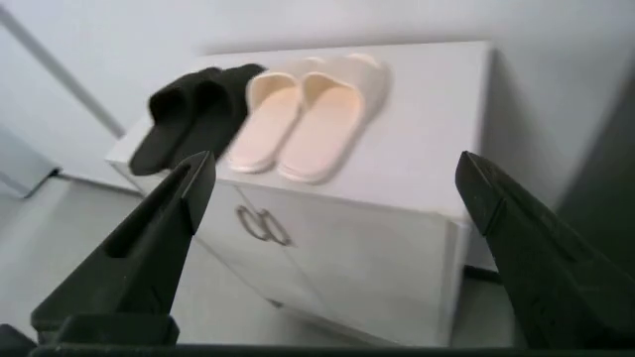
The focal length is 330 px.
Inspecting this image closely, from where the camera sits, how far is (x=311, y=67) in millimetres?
463

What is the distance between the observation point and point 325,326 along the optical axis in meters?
1.036

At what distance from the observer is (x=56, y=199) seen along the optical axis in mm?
1644

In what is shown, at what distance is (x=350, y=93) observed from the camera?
17.11 inches

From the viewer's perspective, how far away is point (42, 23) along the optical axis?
0.872 meters

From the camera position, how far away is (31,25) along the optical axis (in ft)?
2.953

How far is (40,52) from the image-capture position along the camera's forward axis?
0.985m

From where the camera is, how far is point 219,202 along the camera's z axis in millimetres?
543
